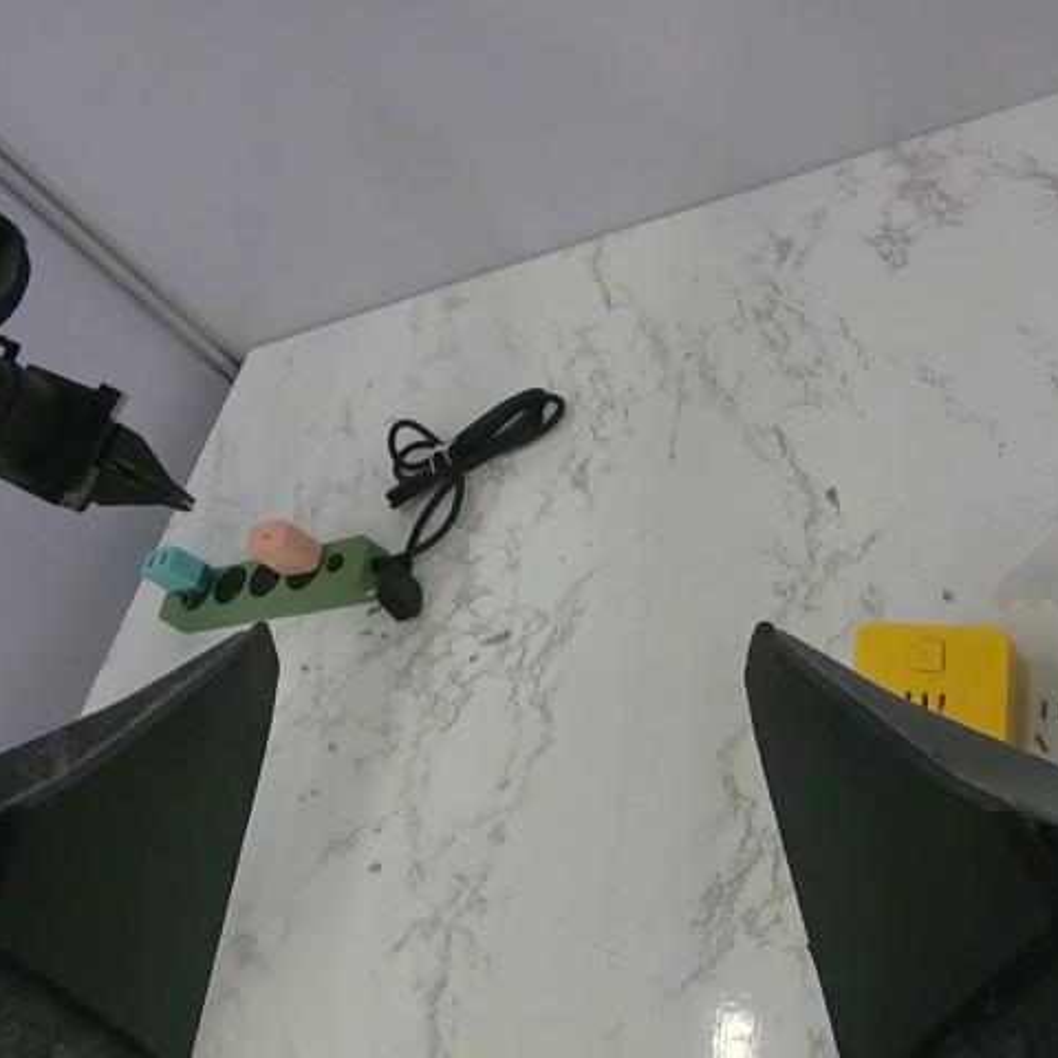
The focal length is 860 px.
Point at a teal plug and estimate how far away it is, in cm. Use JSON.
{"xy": [173, 567], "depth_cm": 73.7}
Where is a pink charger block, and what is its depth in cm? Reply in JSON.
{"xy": [281, 545], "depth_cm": 66.2}
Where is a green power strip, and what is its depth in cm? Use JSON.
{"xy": [250, 594], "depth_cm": 72.3}
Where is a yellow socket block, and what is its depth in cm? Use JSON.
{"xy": [959, 673], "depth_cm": 33.8}
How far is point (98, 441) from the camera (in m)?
0.517
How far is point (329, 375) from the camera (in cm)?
90.8
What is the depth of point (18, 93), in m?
0.778
